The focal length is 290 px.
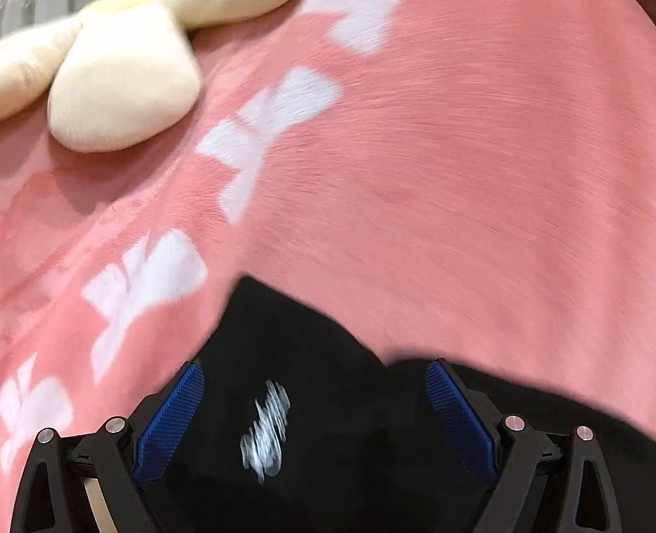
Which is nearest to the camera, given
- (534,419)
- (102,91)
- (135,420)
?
(135,420)

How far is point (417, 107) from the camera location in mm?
166

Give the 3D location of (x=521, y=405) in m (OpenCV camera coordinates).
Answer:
(0.120, 0.082, 0.133)

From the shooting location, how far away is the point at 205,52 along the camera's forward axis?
216 millimetres

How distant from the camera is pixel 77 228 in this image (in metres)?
0.188

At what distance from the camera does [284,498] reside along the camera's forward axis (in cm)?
11.0

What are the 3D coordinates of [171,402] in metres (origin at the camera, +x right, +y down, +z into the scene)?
(-0.052, 0.045, 0.078)

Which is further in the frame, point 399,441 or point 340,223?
point 340,223

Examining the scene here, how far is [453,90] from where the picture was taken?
0.159 metres

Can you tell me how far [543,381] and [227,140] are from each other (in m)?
0.282

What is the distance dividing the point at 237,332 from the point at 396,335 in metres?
0.091

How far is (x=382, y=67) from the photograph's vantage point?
0.170 metres

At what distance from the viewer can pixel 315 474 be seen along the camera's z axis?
0.393 ft

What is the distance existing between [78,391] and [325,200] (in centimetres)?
20.5

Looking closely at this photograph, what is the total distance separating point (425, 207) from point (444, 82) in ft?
0.314

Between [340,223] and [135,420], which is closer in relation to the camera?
[135,420]

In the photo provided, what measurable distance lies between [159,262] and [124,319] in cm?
4.7

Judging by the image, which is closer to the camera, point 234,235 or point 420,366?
point 420,366

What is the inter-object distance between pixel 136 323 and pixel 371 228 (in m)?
0.161

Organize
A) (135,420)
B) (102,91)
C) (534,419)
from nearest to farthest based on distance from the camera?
(135,420)
(534,419)
(102,91)

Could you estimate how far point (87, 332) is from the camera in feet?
0.486

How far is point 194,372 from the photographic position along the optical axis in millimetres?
99

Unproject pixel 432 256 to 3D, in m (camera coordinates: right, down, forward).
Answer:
(0.061, -0.006, 0.162)
